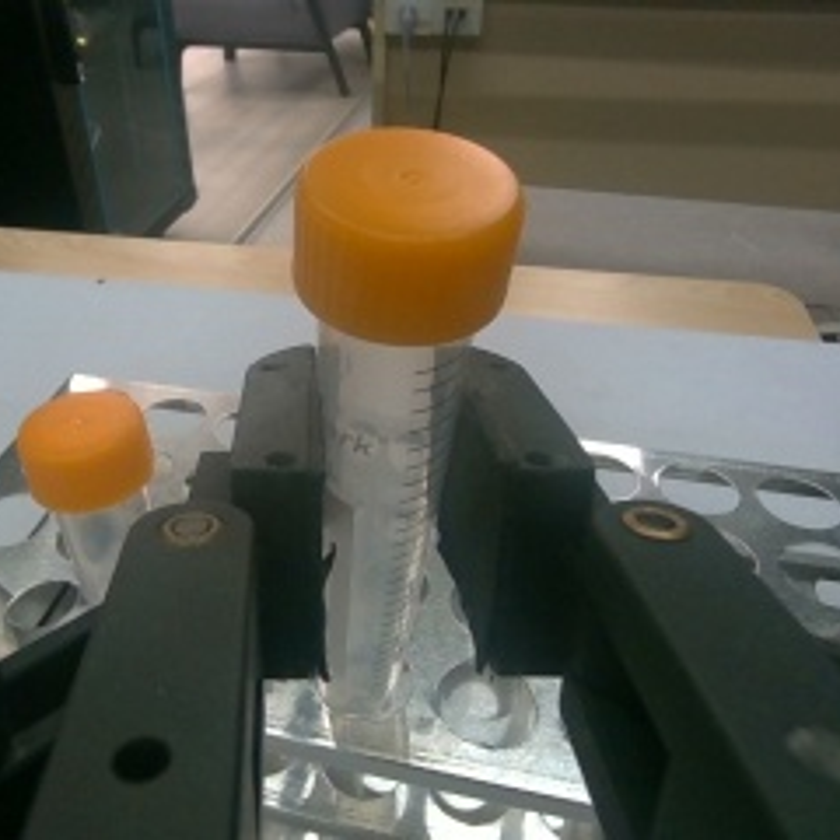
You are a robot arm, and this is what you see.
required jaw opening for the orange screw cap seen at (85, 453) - 2 cm
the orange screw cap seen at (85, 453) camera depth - 12 cm
